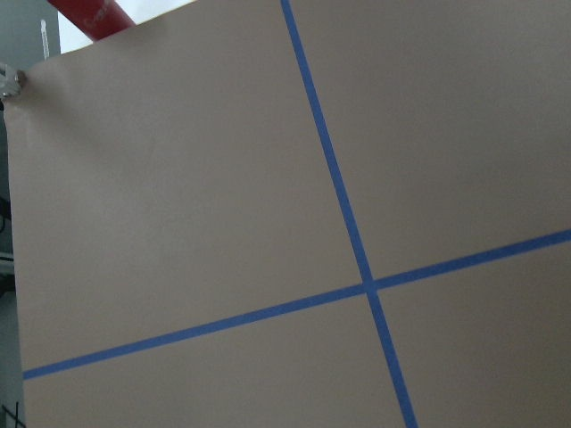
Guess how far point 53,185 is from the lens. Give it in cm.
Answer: Its depth is about 49.2 cm.
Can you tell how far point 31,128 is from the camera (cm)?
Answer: The camera is 52.0 cm from point 31,128.
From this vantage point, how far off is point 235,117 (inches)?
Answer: Looks like 17.8 in.
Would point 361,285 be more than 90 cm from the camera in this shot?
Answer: No.
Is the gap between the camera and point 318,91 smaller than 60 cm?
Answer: Yes.
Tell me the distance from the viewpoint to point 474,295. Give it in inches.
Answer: I'd say 14.0 in.
